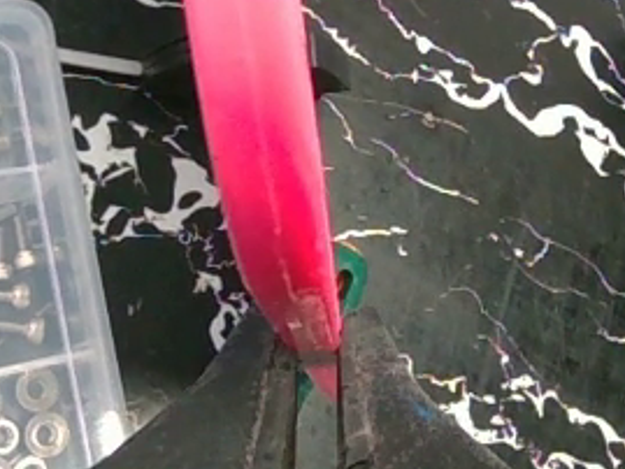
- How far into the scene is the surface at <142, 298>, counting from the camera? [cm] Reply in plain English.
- 32.8 cm, roughly.
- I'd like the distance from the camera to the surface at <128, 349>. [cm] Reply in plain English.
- It's about 32.2 cm away.
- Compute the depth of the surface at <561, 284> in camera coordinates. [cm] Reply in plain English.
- Its depth is about 42.0 cm.
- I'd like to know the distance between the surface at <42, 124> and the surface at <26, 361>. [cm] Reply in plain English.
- My estimate is 6.5 cm.
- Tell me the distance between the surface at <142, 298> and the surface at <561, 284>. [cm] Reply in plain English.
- approx 18.4 cm
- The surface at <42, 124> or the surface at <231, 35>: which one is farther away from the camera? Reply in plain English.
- I think the surface at <42, 124>.
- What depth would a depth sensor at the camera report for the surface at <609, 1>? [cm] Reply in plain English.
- Estimated at 47.0 cm.
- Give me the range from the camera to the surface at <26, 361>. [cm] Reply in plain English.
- It's 26.8 cm away.
